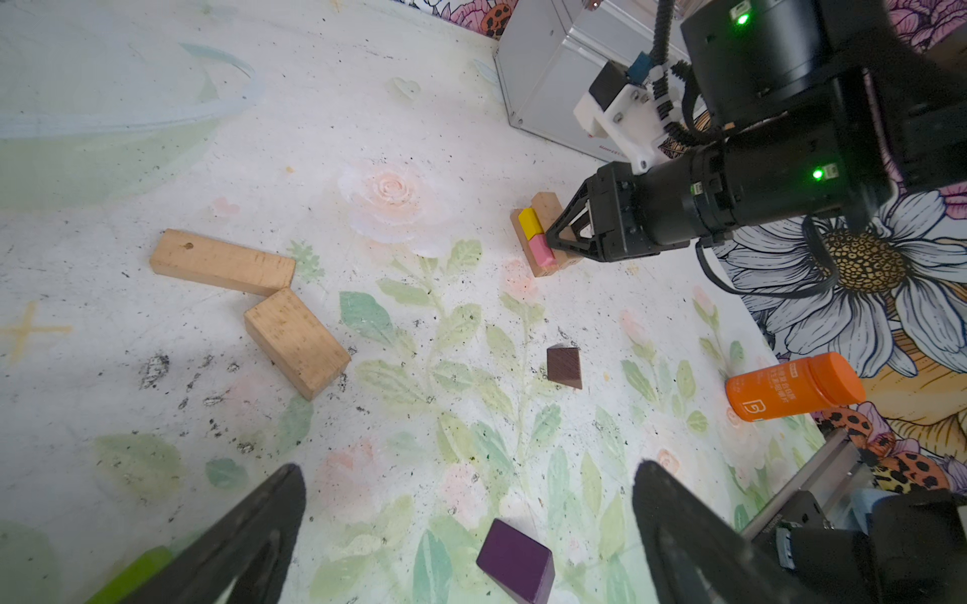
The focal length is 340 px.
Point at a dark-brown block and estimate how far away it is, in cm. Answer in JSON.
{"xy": [562, 357], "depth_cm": 31.9}
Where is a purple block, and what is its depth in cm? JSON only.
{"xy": [515, 558], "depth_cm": 21.9}
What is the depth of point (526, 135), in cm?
48.2
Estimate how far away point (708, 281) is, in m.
0.537
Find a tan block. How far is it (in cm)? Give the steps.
Location: (283, 325)
Opposite edges: (262, 302), (331, 381)
Span in pixels = √((331 − 262)² + (381 − 302)²) = 105 px
Real span ≈ 6.2 cm
Depth = focal length × real span ÷ span in pixels = 340 × 6.2 ÷ 105 = 20.1 cm
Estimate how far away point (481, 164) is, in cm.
40.7
